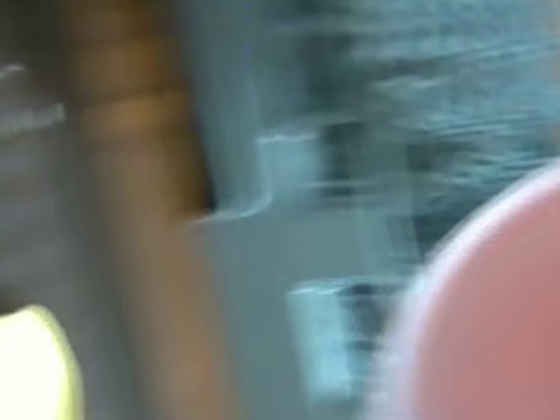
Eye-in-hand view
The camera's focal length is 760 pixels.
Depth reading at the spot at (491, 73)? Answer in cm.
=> 61.7
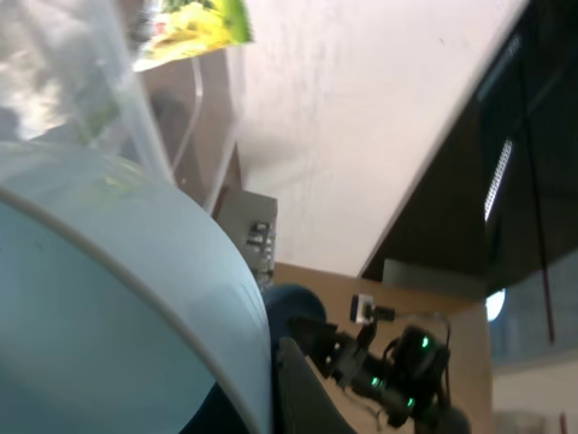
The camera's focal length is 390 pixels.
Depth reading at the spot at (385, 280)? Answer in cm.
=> 126.3
